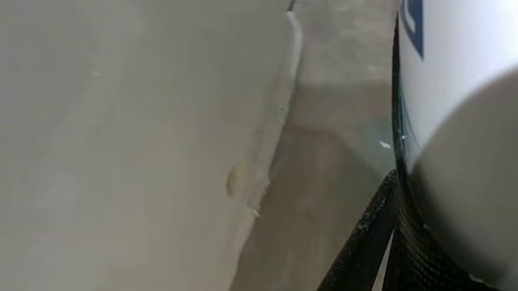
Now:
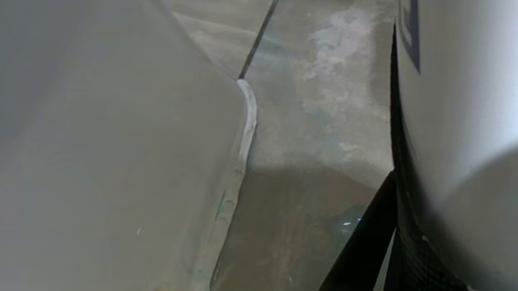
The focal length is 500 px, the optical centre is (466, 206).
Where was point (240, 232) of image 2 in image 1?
[291, 133]
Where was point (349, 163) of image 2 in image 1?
[374, 81]
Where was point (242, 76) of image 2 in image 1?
[290, 9]
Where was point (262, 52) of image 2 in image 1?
out of view
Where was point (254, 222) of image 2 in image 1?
[301, 126]
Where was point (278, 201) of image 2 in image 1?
[320, 110]
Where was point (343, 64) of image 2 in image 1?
out of view
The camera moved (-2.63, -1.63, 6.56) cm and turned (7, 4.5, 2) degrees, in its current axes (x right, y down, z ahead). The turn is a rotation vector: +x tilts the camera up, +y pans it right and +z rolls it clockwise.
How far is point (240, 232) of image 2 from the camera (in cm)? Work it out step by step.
Match in image 1: (291, 133)
Lens distortion: small
Corrected for the turn = (291, 133) rotated by (-7, -4.5, -2) degrees = (246, 200)
Disparity in y = 200 - 232 = -32 px
Pixels from centre = 200 - 206 = -6 px
Depth = (focal length * move down - pixels from centre * move ahead) / disparity = (500 * (-1.63) - (-6) * 6.56) / (-32) = (-815 - (-39.36)) / (-32) = -775.64 / (-32) = 24.2 cm
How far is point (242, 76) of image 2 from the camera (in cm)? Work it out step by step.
Match in image 1: (290, 9)
Lens distortion: small
Corrected for the turn = (290, 9) rotated by (-7, -4.5, -2) degrees = (247, 79)
Disparity in x = 247 - 242 = 5 px, too small to triangulate
Depth ≈ 28.1 cm
